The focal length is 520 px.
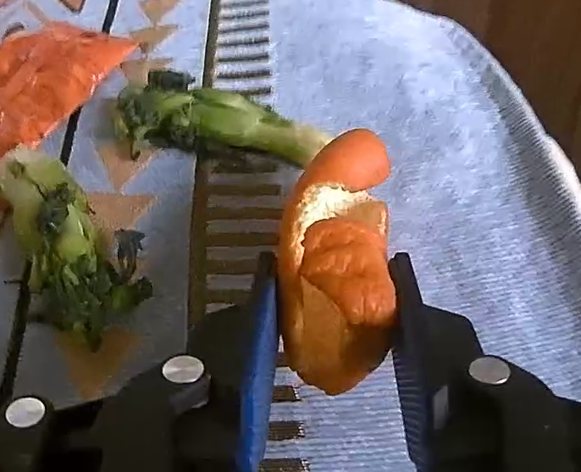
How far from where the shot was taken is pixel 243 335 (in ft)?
0.312

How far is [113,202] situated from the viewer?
0.181m

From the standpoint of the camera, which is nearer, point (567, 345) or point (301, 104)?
point (567, 345)

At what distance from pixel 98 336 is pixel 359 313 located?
8.4 centimetres

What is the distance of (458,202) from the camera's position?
0.171 meters

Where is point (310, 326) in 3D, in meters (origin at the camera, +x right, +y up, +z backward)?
(0.004, -0.019, -0.107)

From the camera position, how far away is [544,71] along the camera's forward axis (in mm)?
335

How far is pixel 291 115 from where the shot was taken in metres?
0.204

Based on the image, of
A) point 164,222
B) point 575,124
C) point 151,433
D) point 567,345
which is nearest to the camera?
point 151,433

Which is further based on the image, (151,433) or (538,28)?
(538,28)

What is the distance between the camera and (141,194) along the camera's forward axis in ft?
0.598

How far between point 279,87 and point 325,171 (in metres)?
0.096

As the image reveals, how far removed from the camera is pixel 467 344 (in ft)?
0.294

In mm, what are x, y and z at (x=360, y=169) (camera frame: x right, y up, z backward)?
(18, 17, -134)

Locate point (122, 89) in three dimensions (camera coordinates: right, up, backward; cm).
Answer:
(-7.6, 6.2, -21.7)

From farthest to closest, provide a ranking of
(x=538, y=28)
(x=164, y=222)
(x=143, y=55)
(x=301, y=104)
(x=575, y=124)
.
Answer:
(x=575, y=124)
(x=538, y=28)
(x=143, y=55)
(x=301, y=104)
(x=164, y=222)

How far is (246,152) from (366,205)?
78mm

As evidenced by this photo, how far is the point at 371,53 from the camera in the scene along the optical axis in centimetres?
21.5

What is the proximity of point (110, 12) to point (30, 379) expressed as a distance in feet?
0.660

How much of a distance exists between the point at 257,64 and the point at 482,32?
214 millimetres

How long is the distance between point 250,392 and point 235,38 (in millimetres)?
191

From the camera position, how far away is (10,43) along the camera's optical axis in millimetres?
230

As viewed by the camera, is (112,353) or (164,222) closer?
(112,353)
